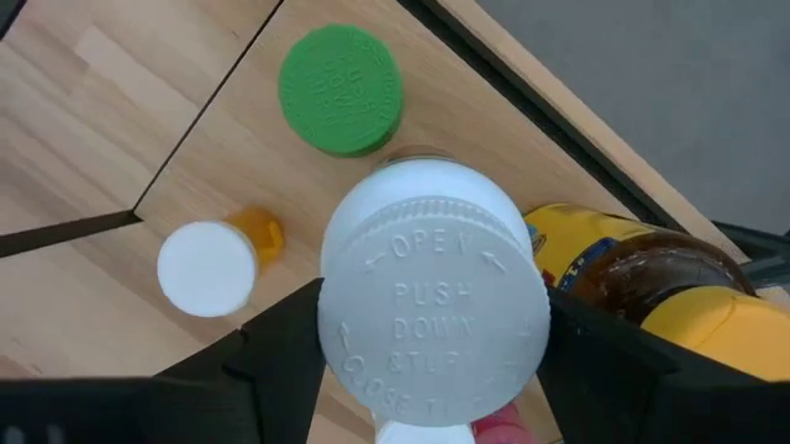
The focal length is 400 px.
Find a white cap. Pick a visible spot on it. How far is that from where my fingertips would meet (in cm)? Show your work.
Where the fingertips would meet: at (431, 293), depth: about 10.9 cm
White cap: at (207, 267), depth: about 18.1 cm
Forward = object depth - fingertip depth = 18.1 - 10.9 = 7.2 cm
Right of the fingertips: about -9.4 cm
Down from the fingertips: about 0.1 cm
Total distance = sqrt(forward^2 + right^2 + down^2) = sqrt(7.2^2 + (-9.4)^2 + 0.1^2) = 11.8 cm
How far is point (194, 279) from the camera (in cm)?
18.2
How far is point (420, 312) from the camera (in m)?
0.08
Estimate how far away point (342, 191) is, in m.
0.25
